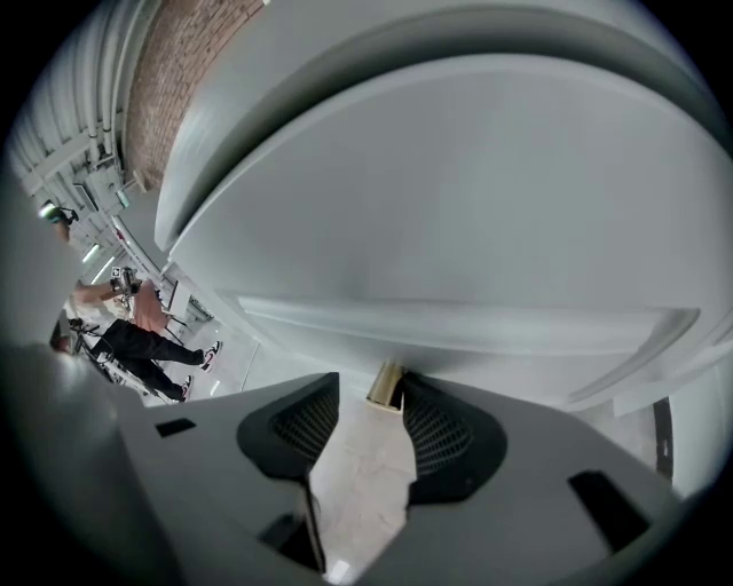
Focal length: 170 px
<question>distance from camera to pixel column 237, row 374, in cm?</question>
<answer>Approx. 89.0 cm.</answer>
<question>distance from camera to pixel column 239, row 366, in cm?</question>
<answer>Approx. 93.2 cm.</answer>
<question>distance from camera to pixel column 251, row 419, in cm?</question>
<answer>Approx. 4.9 cm.</answer>
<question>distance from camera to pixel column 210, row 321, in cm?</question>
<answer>Approx. 151.3 cm.</answer>
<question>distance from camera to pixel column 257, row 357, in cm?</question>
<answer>Approx. 94.5 cm.</answer>
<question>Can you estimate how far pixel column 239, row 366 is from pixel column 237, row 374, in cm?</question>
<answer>Approx. 5.8 cm.</answer>
